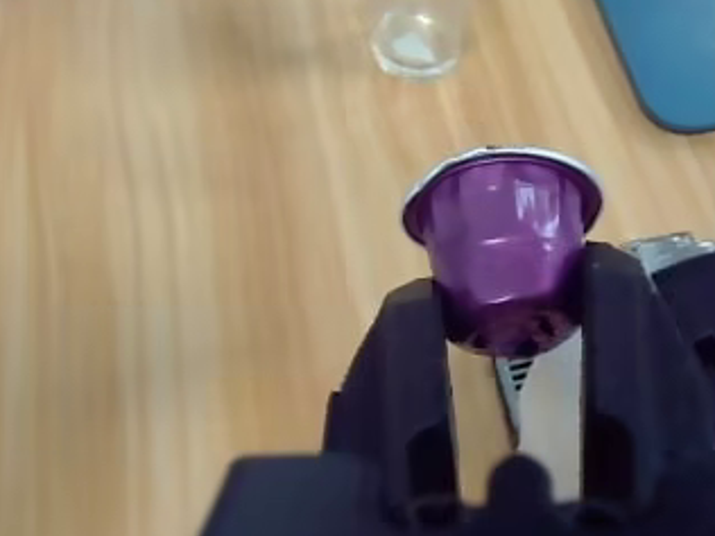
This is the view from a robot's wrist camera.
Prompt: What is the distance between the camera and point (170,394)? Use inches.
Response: around 16.1 inches

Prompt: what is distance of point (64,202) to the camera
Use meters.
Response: around 0.475 meters

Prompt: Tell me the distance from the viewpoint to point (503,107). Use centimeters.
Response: around 48.9 centimeters

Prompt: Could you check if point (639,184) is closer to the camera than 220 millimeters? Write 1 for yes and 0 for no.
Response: 0

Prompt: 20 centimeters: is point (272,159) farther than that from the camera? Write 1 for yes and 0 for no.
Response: 1

